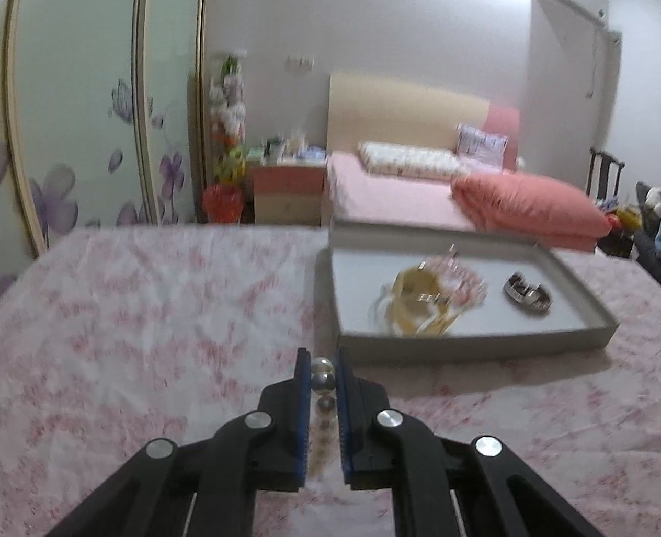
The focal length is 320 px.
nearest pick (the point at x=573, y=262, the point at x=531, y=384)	The point at x=531, y=384.
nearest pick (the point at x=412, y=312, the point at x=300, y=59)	The point at x=412, y=312.
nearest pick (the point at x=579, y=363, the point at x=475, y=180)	The point at x=579, y=363.
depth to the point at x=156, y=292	304 millimetres.
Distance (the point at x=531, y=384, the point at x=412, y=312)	130 millimetres.
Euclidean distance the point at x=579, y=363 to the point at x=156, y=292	451 millimetres.
